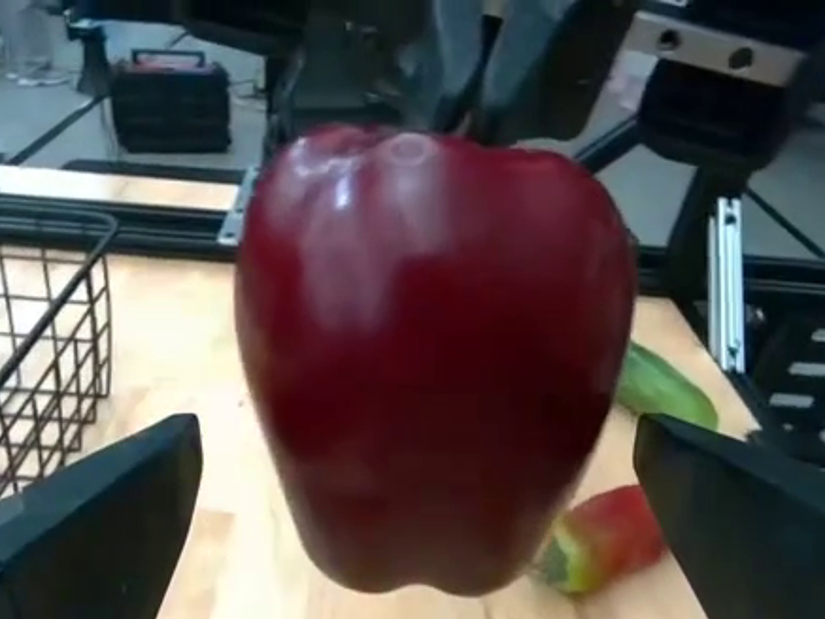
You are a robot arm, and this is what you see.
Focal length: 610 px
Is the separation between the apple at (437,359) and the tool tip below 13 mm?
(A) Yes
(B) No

(B) No

